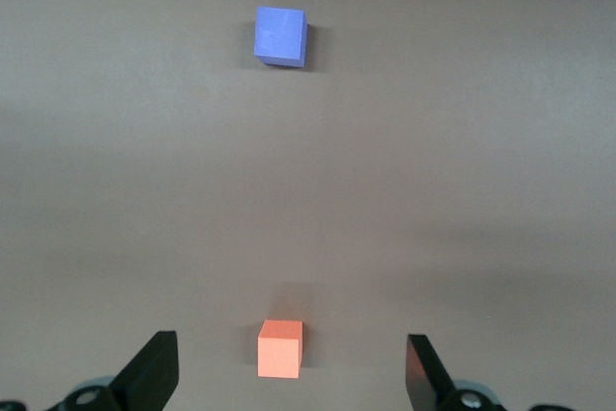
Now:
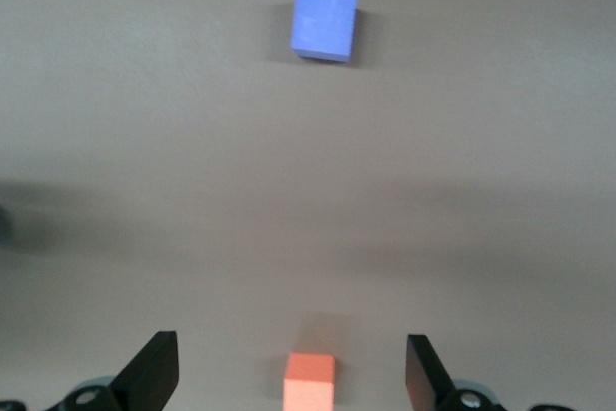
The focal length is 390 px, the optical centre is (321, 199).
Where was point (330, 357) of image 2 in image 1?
[299, 322]
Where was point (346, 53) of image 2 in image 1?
[298, 58]
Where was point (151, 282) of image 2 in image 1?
[143, 258]
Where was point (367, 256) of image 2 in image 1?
[327, 230]
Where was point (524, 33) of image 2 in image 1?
[445, 40]
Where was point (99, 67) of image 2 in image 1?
[102, 76]
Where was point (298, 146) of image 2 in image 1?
[266, 137]
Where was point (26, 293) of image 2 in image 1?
[36, 271]
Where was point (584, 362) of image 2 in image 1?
[520, 320]
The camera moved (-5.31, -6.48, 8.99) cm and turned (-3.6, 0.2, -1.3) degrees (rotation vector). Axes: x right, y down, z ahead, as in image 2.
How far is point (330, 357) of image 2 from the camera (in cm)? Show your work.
In image 1: (299, 322)
Lens distortion: small
Without the rotation = (299, 322) rotated by (3.6, -0.2, 1.3) degrees = (296, 295)
Disparity in y = 295 - 357 = -62 px
Pixels from centre = 295 - 199 = 96 px
Depth = (focal length * move down - pixels from centre * move ahead) / disparity = (390 * (-6.48) - 96 * 8.99) / (-62) = (-2527.2 - 863.04) / (-62) = -3390.24 / (-62) = 54.7 cm
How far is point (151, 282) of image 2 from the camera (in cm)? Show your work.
In image 1: (143, 258)
Lens distortion: small
Without the rotation = (143, 258) rotated by (3.6, -0.2, 1.3) degrees = (142, 229)
Disparity in y = 229 - 282 = -53 px
Pixels from centre = 229 - 199 = 30 px
Depth = (focal length * move down - pixels from centre * move ahead) / disparity = (390 * (-6.48) - 30 * 8.99) / (-53) = (-2527.2 - 269.7) / (-53) = -2796.9 / (-53) = 52.8 cm
